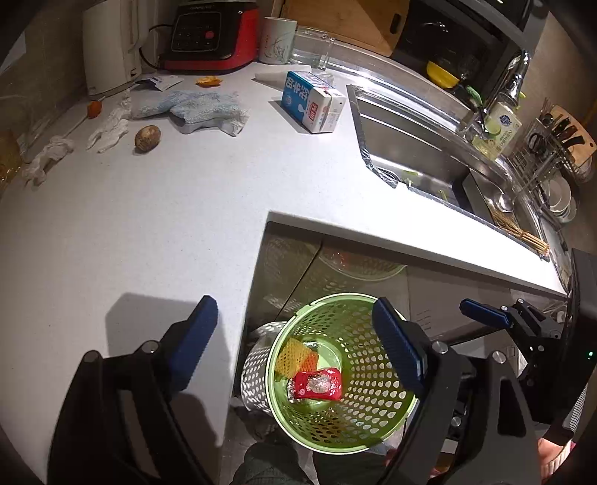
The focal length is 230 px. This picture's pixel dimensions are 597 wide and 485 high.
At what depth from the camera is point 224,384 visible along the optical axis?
5.20 inches

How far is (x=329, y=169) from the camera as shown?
0.266 m

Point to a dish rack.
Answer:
(552, 164)

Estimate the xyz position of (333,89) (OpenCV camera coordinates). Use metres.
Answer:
(0.055, -0.216, 0.270)

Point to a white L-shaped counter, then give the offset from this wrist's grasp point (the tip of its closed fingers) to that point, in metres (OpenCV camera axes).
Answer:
(168, 208), offset (-0.120, -0.067, 0.063)

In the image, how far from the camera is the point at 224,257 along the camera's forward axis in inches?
7.15

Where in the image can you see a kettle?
(108, 44)

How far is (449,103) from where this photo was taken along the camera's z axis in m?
0.530

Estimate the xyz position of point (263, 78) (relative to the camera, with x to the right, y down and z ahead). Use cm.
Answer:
(-6.2, -32.9, 37.4)

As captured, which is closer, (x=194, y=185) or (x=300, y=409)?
(x=194, y=185)

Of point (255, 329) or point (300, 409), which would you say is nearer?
point (300, 409)

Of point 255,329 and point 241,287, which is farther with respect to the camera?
point 255,329

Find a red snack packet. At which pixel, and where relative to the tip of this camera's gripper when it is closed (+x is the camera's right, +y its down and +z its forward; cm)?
(317, 384), offset (5.6, 31.1, 35.2)

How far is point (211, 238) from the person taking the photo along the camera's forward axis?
18.8cm

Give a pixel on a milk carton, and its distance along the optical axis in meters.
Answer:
(313, 102), 0.269 meters

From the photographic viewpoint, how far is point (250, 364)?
0.514m

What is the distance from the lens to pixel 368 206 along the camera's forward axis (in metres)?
0.248

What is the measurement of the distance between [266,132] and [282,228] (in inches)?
5.60

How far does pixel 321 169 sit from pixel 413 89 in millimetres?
590

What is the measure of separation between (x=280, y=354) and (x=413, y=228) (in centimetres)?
37.4

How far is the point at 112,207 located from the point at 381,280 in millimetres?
376

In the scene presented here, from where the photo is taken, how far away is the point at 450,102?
52.5 centimetres

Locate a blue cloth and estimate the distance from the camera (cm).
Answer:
[194,110], 24.4 cm
